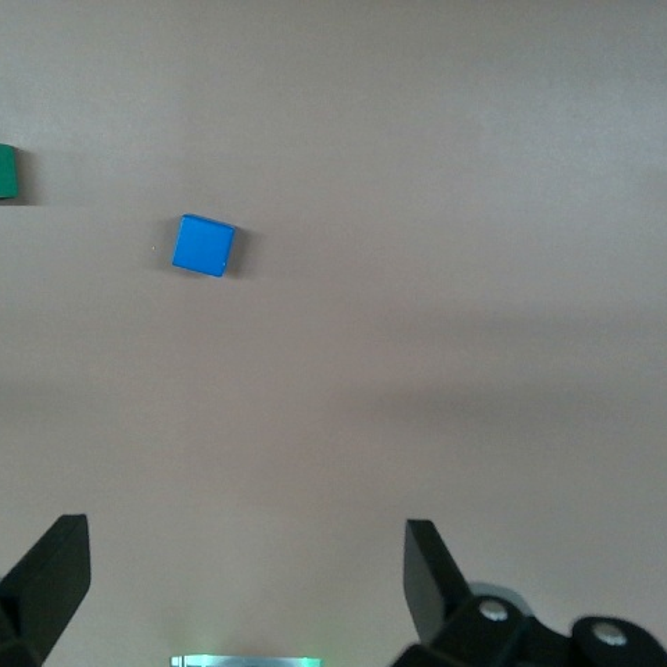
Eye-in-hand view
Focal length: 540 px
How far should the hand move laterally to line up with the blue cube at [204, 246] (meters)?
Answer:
From here, 0.065 meters to the left.
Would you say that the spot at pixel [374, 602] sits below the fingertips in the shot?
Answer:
Yes.
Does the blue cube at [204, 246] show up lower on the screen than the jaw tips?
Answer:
No.
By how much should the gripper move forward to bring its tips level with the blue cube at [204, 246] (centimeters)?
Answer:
Approx. 36.0 centimeters.
